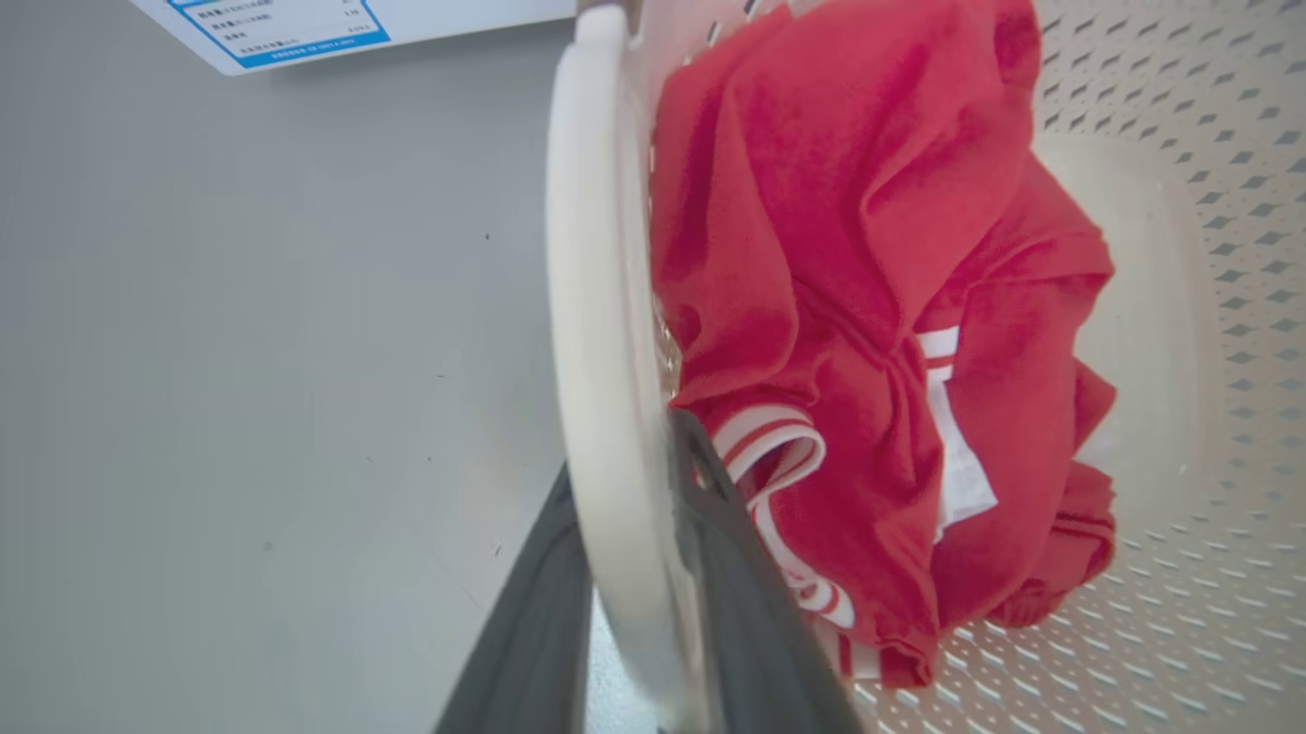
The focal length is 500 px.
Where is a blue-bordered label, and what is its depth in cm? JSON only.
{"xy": [269, 32], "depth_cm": 20.3}
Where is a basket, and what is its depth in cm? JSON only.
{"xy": [1167, 650], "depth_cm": 14.8}
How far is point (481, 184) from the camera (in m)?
0.228
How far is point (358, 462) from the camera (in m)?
0.226
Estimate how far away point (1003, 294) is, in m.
0.149
